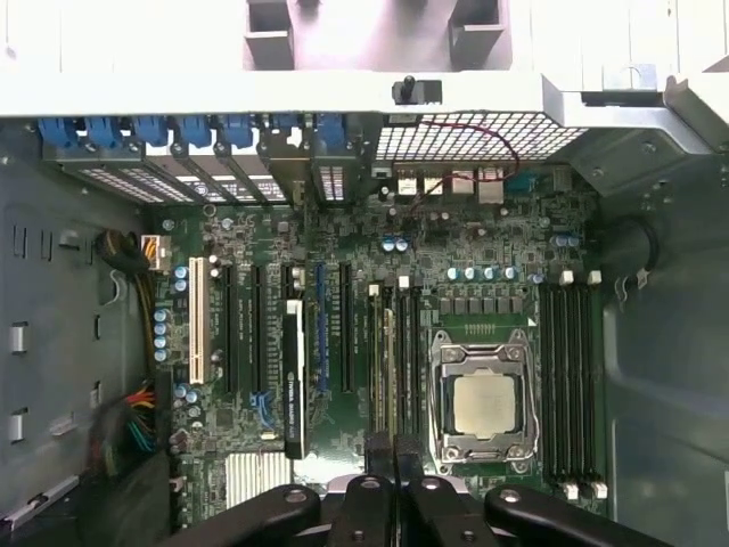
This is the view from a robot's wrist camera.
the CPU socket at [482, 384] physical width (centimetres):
7.5
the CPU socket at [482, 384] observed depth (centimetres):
31.6
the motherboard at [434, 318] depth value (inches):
12.7
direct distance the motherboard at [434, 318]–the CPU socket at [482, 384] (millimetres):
57
